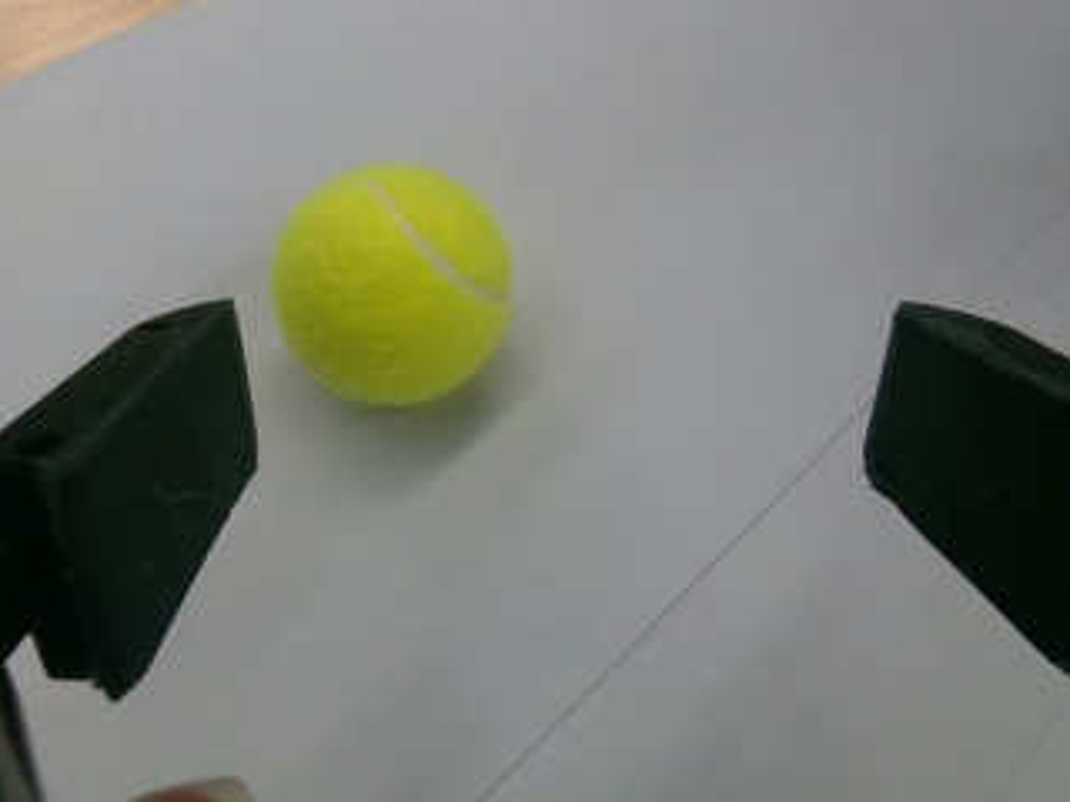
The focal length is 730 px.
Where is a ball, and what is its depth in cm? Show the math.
Location: (392, 285)
Edge pixels: (391, 165), (391, 406)
Apparent span = 406 - 165 = 241 px
Real span ~ 6.2 cm
Distance = focal length * real span / apparent span = 730 * 6.2 / 241 = 18.8 cm
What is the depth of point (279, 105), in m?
0.272
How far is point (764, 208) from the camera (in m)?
0.271
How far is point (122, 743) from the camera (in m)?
0.173
